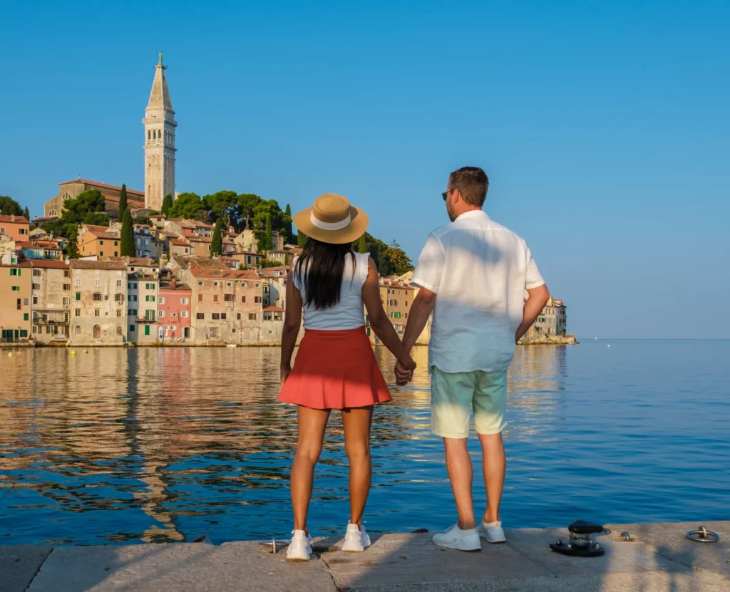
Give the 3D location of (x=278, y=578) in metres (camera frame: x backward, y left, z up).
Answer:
(-3.97, 0.42, -1.36)

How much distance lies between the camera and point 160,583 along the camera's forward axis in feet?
12.7

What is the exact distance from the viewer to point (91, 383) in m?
33.1

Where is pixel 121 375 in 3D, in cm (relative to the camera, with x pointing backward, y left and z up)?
(-3888, 1148, -377)

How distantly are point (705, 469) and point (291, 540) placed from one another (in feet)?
37.5

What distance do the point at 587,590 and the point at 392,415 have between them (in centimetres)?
1830

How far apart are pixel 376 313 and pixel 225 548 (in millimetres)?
1556

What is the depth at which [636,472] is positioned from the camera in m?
13.4

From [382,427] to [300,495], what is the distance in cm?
1452

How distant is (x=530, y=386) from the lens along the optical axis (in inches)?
1435

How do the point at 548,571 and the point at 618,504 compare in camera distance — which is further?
the point at 618,504

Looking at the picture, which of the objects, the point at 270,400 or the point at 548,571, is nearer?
the point at 548,571

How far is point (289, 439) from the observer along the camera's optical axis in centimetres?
1622

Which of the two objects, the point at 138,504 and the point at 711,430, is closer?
the point at 138,504

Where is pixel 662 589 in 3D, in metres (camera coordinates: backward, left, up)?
(-3.84, -1.39, -1.37)

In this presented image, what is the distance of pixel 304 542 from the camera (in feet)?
14.3

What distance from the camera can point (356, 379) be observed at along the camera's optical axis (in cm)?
473

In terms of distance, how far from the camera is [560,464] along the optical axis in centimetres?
1406

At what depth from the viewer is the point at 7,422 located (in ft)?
61.9

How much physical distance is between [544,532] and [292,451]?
10.0 metres

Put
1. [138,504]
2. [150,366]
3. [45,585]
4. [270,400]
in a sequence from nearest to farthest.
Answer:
[45,585] < [138,504] < [270,400] < [150,366]

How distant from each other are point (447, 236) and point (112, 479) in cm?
835

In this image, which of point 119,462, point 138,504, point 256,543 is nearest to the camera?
point 256,543
